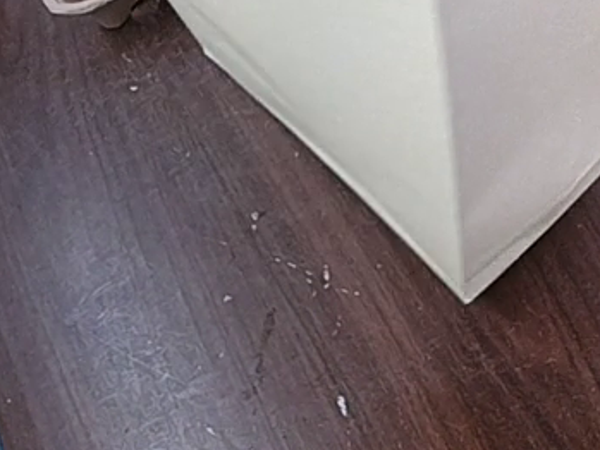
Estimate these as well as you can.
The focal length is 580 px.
Need to know the nearer one: the surface at (506, 445) or the surface at (78, 243). -> The surface at (506, 445).
is the camera less than 6 inches away from the surface at (308, 155)
True or false? -> False.
Does the surface at (248, 347) lie farther from the camera than the surface at (580, 431)? True or false? -> True.
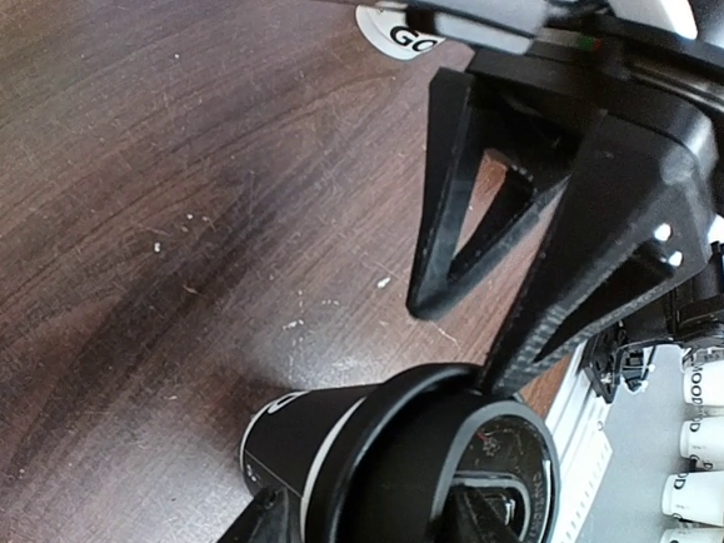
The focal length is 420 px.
Need to know the nearer one: the surface at (50, 388) or the surface at (274, 308). -> The surface at (50, 388).
is the camera less than 7 inches away from the surface at (263, 60)
True or false? -> False.
Does the surface at (692, 439) lie farther from the camera than the surface at (553, 458)? True or false? -> True.
